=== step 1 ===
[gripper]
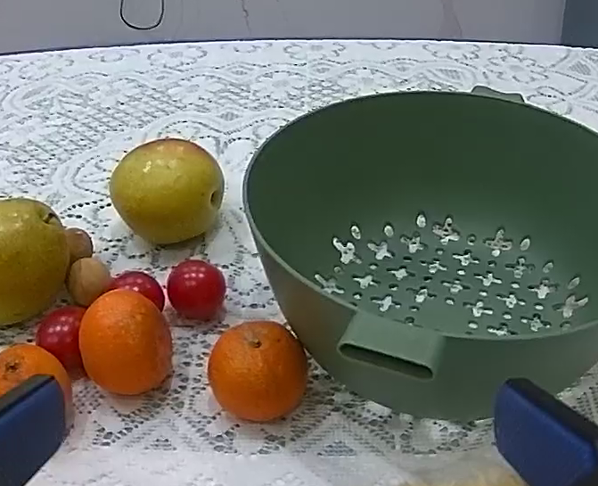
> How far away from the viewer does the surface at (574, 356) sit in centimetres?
23.1
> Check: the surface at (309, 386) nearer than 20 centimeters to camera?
nope
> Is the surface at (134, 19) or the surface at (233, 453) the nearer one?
surface at (233, 453)
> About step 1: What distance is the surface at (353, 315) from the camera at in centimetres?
22.8
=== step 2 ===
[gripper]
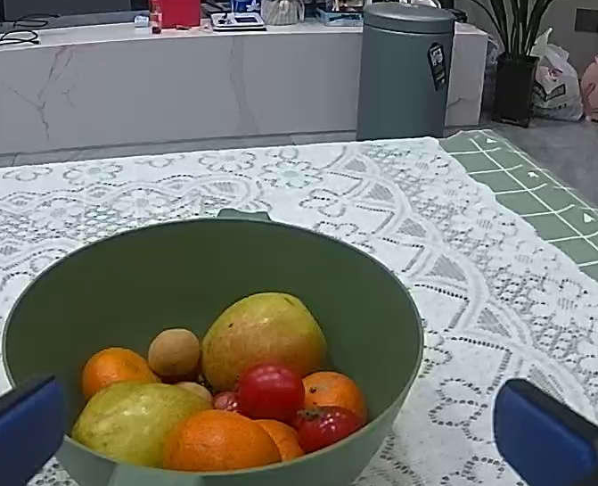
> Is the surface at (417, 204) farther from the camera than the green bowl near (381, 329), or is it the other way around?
surface at (417, 204)
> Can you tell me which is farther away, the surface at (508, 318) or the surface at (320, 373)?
surface at (508, 318)
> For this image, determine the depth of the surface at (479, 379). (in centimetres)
39.5
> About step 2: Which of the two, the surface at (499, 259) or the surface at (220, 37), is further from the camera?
surface at (220, 37)
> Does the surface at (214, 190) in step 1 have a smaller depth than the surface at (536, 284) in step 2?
yep
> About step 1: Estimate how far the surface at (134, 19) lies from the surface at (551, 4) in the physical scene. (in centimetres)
119.6
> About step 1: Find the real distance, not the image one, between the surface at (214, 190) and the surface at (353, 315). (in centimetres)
17.4
